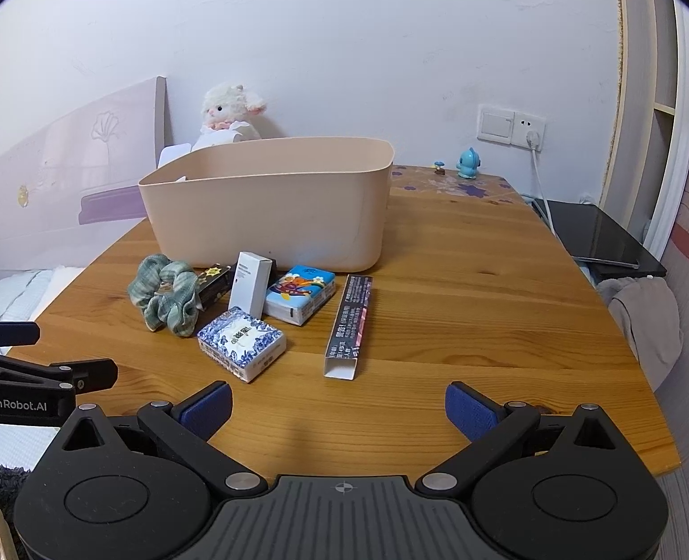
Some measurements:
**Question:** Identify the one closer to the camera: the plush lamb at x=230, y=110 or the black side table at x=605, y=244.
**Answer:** The black side table is the nearer one.

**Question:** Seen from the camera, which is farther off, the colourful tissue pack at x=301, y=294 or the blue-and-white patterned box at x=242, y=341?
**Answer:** The colourful tissue pack sits farther back.

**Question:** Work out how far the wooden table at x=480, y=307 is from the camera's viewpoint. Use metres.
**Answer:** The camera is 0.322m from the wooden table at x=480, y=307.

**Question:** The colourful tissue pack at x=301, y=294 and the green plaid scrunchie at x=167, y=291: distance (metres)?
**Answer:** Close to 0.134m.

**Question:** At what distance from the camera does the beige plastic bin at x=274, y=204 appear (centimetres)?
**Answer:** Estimated at 31.3cm.

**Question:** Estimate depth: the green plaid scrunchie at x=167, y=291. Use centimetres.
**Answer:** It's 29.6cm away.

